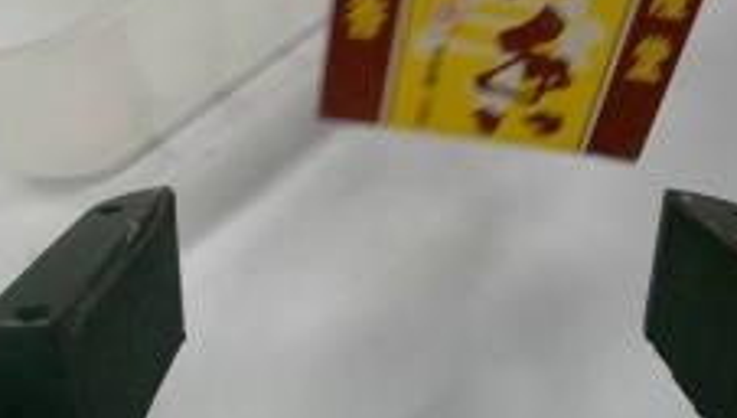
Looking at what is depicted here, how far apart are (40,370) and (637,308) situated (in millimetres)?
138

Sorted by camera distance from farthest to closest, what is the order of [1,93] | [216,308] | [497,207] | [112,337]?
[497,207]
[216,308]
[1,93]
[112,337]

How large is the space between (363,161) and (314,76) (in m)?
0.035

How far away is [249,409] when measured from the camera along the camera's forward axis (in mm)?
148

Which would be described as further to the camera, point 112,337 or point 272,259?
point 272,259

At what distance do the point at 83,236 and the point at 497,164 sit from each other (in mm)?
128

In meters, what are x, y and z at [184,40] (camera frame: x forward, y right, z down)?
(0.168, -0.044, -0.040)

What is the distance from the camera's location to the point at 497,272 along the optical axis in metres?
0.171

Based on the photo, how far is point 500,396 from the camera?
0.501ft

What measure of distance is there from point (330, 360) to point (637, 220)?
86 millimetres

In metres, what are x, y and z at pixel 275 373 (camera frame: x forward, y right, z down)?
(0.153, -0.020, 0.036)

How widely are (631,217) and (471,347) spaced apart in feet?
0.188

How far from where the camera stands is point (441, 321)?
0.162 meters

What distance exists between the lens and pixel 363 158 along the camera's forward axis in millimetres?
190

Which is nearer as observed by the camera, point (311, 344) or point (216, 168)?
point (311, 344)

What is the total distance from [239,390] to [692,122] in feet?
0.475

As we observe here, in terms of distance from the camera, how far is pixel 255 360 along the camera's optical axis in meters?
0.154

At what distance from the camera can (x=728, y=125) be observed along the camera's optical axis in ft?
0.663

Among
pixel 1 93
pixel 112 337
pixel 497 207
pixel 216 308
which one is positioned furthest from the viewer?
pixel 497 207

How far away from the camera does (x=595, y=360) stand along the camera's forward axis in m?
0.158

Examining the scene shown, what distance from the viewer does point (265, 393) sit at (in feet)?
0.493

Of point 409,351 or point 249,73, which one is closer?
point 409,351

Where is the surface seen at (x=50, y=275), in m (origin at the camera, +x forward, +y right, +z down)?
(0.073, -0.033, 0.007)
